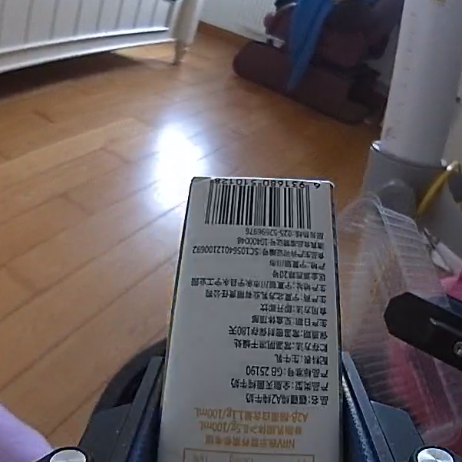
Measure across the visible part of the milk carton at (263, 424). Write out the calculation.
Actual span ≈ 3.8 cm
Edge pixels: (159, 422), (341, 427)
Span in pixels = sqrt((341 - 159)^2 + (427 - 422)^2) = 182 px
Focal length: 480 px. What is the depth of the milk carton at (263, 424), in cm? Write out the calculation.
Distance = focal length * actual span / span in pixels = 480 * 3.8 / 182 = 10.0 cm
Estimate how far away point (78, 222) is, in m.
1.15
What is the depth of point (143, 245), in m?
1.16
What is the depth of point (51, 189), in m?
1.23
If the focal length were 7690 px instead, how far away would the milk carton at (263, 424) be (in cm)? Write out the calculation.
Distance = focal length * actual span / span in pixels = 7690 * 3.8 / 182 = 160.6 cm
